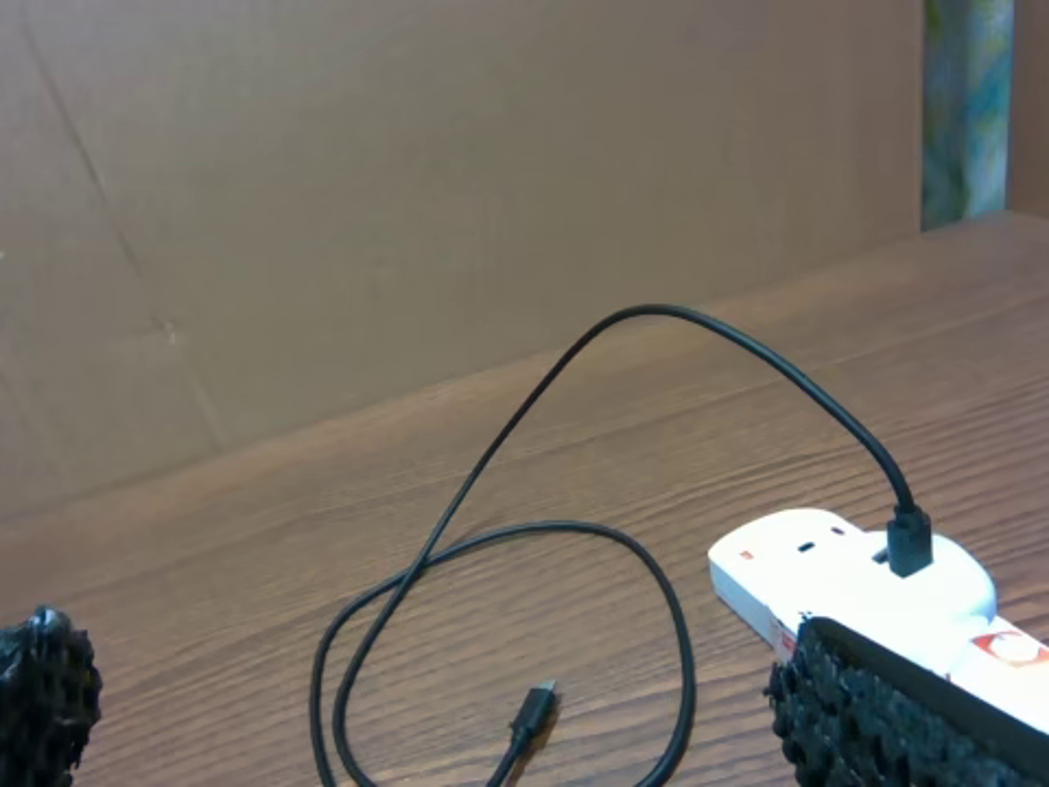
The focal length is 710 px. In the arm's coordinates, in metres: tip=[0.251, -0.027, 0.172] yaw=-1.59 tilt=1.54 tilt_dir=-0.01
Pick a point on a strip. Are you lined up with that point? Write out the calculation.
Strip: pixel (849, 578)
Where the gripper would land if it went straight down: below the image
Offset right in the image ≈ 0.111 m
Offset up in the image ≈ 0.130 m
Image right, in the arm's axes = (cos(yaw), sin(yaw)) = (cos(-1.59), sin(-1.59)) = (-0.019, -1.000)
Image up, in the arm's axes = (-sin(yaw), cos(yaw)) = (1.000, -0.019)
Move = offset right * image right + offset up * image up = 0.111 * (-0.019, -1.000) + 0.130 * (1.000, -0.019) = (0.128, -0.113) m
New position = tip + move = (0.251, -0.027) + (0.128, -0.113) = (0.379, -0.140) m
Distance to move = sqrt(0.128^2 + (-0.113)^2) = 0.171 m
Lined up (within 0.02 m)? 0.171 >= 0.02, so no
